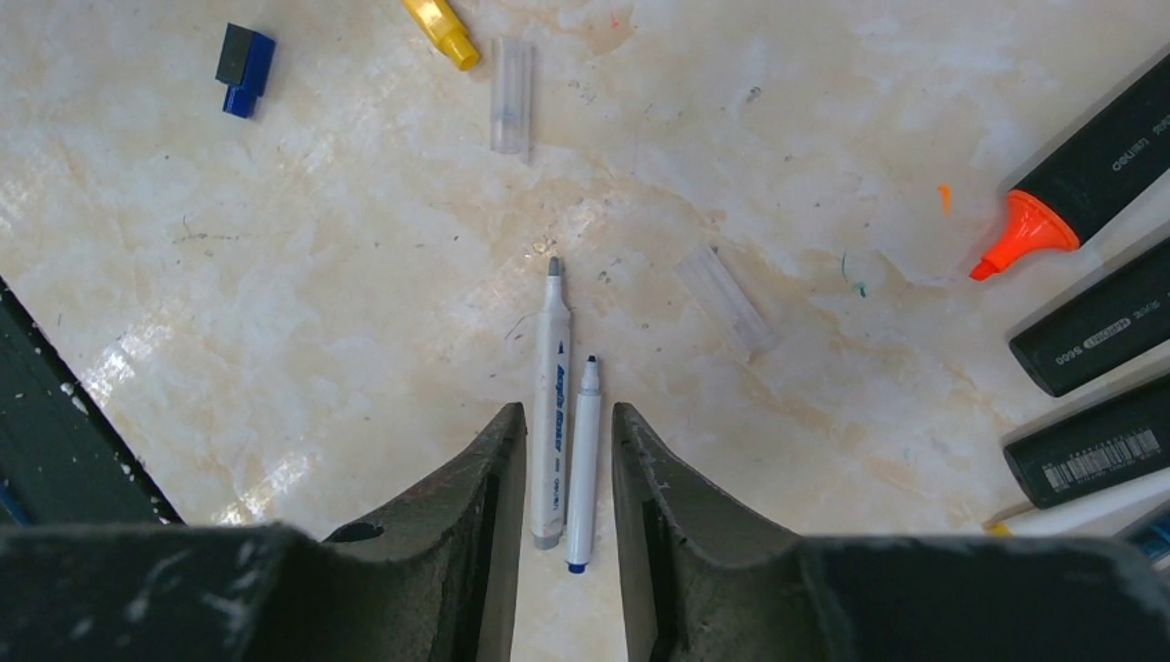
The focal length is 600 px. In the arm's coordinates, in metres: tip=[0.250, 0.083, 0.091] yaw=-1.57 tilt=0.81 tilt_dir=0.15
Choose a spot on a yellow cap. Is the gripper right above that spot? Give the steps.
Yellow cap: at (457, 47)
Where the gripper would land: (605, 373)
Error right in the image ~ -0.054 m
Error up in the image ~ 0.120 m
Image right, in the arm's axes = (cos(yaw), sin(yaw)) = (cos(-1.57), sin(-1.57)) = (0.001, -1.000)
Image up, in the arm's axes = (-sin(yaw), cos(yaw)) = (1.000, 0.001)
Move = error right * image right + error up * image up = -0.054 * (0.001, -1.000) + 0.120 * (1.000, 0.001) = (0.120, 0.054) m
Target = tip + move = (0.250, 0.083) + (0.120, 0.054) = (0.370, 0.137) m
Length of the move = sqrt(0.120**2 + 0.054**2) = 0.132 m
Lined up (within 0.02 m)? 0.132 >= 0.02, so no
